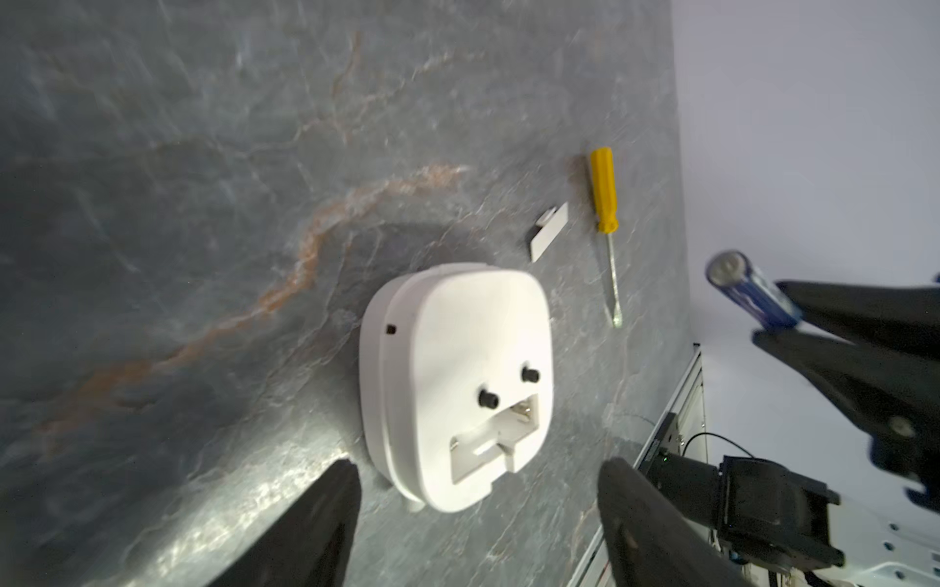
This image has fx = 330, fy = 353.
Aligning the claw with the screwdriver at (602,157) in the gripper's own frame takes 4.2 in to the right and 2.2 in up.
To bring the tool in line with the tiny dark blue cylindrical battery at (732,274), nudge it right.
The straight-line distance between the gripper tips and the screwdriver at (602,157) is 10.1 in.
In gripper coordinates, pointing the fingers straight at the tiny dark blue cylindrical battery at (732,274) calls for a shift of 3.5 in to the right and 1.6 in up.
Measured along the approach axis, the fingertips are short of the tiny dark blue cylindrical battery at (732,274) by 1.6 in.
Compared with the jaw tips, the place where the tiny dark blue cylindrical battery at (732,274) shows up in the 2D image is higher.
